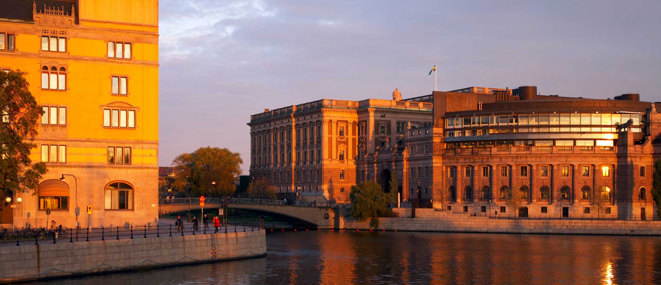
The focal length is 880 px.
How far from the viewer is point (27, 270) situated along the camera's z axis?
2196 inches

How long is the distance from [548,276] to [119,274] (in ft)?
108

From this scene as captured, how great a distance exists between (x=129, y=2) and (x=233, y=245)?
961 inches

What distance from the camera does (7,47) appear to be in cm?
7519

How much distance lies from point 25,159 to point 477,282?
116 ft

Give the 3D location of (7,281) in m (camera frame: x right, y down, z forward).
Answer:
(-20.18, 8.70, 54.75)

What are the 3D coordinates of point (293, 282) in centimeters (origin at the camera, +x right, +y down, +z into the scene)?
(-270, 1006, 6319)

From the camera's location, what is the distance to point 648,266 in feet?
249

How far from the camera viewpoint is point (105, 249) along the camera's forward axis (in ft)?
200

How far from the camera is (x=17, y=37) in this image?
75.2 m

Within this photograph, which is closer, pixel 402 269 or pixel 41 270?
pixel 41 270

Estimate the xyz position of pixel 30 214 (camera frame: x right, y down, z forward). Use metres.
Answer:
(-25.71, 6.13, 74.94)

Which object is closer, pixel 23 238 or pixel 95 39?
pixel 23 238

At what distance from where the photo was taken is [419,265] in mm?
75938

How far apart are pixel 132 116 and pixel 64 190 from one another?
891 centimetres

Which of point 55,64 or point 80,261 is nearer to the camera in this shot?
point 80,261

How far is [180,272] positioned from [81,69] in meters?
23.2

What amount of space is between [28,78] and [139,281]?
2527cm

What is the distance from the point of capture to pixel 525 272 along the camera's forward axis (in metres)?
71.1

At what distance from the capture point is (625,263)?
259 ft

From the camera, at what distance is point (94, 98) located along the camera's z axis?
255 ft
